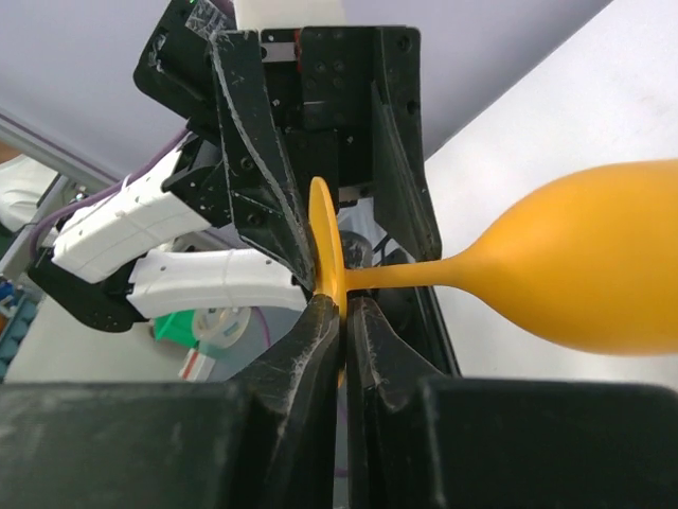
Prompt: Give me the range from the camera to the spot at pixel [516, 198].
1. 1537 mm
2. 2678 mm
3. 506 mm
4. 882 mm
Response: 3

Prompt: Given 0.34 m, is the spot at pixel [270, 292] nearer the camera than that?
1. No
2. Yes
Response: 1

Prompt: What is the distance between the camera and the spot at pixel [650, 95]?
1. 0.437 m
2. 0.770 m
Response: 1

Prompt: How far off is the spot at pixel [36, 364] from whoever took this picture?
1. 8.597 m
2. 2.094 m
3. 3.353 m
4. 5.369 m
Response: 2

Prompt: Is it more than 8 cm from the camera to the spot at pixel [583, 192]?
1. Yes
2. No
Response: 1

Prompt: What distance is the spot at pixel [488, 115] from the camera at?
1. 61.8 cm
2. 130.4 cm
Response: 1

